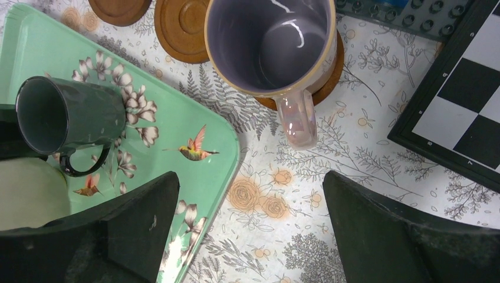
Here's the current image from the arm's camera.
**Question:** How far the fingers are from the rimmed coaster at (179, 14)?
(1) 10.0in
(2) 29.7in
(3) 20.7in
(4) 14.4in
**Answer:** (1) 10.0in

**Question:** How much lateral travel brings the tool tip in line with the dark green cup at (70, 111)?
(1) left: 7.9in
(2) right: 7.9in
**Answer:** (1) left: 7.9in

**Question:** How far away does the dark green cup at (70, 111) sit from the point where this was shot?
(1) 20.2in
(2) 11.0in
**Answer:** (2) 11.0in

